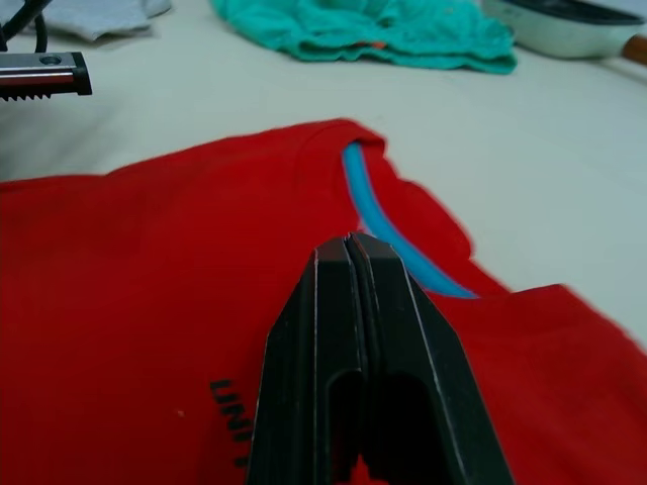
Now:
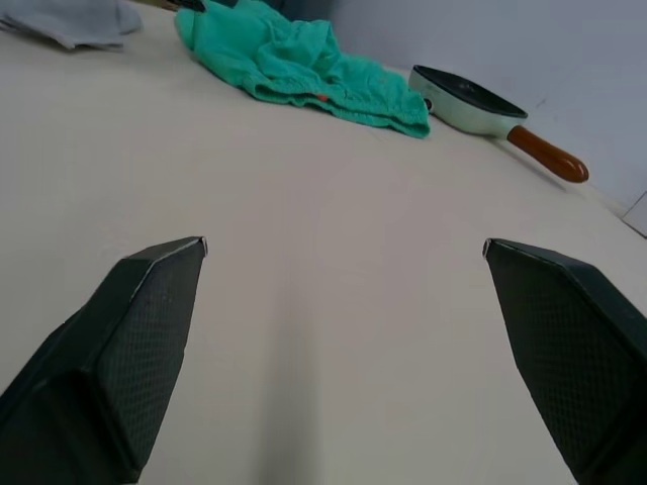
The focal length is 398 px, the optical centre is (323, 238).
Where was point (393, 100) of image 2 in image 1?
[466, 33]
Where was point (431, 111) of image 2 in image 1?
[514, 40]
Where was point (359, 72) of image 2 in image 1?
[419, 6]
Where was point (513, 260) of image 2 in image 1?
on the gripper
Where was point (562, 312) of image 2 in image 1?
on the gripper
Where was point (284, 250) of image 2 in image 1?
hidden
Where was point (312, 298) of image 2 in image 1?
hidden
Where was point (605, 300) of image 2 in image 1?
on the gripper
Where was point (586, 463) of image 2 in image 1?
on the gripper
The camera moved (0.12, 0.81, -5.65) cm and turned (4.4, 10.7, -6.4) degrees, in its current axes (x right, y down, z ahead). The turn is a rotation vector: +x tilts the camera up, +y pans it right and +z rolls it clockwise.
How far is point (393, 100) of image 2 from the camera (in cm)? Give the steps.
In image 1: (466, 33)
Lens distortion: small
Corrected for the turn = (466, 33) rotated by (-4.4, -10.7, 6.4) degrees = (401, 91)
Parallax in y = 91 - 100 = -9 px, too small to triangulate
Estimated depth ~ 49.7 cm
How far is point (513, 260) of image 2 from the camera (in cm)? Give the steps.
In image 1: it moves with the camera, so can't triangulate
Estimated depth ~ 8.7 cm
